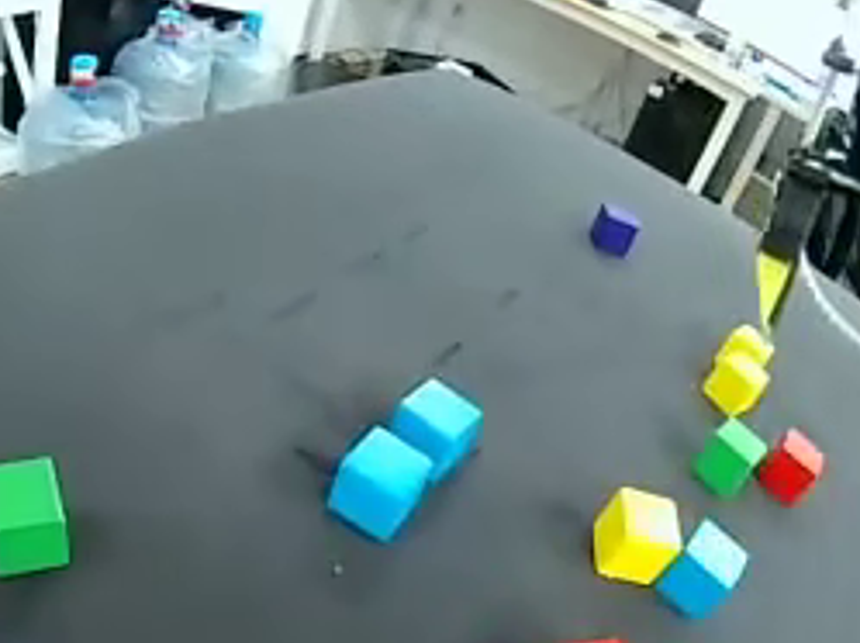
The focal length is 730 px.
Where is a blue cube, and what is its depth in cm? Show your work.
Location: (381, 475)
Opposite edges: (351, 525), (404, 444)
Apparent size = √((404 - 351)² + (525 - 444)²) = 97 px
Physical size ≈ 4.0 cm
Depth = focal length · physical size / apparent size = 730 · 4.0 / 97 = 30.1 cm
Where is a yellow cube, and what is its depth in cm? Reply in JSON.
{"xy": [637, 534], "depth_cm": 30.2}
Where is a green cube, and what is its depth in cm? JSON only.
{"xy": [22, 502], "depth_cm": 24.0}
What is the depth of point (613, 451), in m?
0.389
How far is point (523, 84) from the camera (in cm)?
309.5
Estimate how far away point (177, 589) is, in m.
0.265
